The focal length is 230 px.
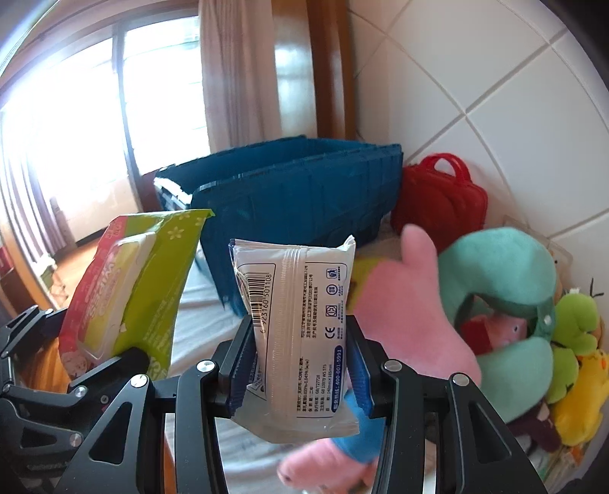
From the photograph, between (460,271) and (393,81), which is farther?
(393,81)

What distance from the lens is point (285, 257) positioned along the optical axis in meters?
0.118

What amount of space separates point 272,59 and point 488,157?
139.1cm

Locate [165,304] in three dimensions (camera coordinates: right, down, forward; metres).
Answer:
(-0.077, 0.025, 0.116)

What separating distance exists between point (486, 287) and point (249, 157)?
0.709 metres

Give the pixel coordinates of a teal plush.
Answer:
(506, 265)

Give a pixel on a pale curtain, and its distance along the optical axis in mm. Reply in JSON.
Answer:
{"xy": [236, 76], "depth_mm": 1194}

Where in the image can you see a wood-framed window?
[68, 125]

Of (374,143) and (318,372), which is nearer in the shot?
(318,372)

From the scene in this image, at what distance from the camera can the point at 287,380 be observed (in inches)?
3.69

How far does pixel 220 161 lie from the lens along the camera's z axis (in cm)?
63.3

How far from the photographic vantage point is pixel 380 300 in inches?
9.99

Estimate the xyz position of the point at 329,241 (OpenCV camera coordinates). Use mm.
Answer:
(60, -38, 476)

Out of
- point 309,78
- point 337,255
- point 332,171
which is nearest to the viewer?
point 337,255

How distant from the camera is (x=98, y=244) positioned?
0.447ft

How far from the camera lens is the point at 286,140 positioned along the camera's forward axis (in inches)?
29.59

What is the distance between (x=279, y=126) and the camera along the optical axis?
1384mm

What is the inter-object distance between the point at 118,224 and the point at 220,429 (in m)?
0.336

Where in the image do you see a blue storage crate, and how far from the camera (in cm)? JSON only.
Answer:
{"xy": [304, 189], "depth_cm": 37.6}

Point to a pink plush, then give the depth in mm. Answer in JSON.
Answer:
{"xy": [399, 296], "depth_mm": 244}

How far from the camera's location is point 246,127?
1.473 meters

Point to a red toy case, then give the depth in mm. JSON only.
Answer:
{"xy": [438, 201], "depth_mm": 533}

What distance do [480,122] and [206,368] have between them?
775 millimetres
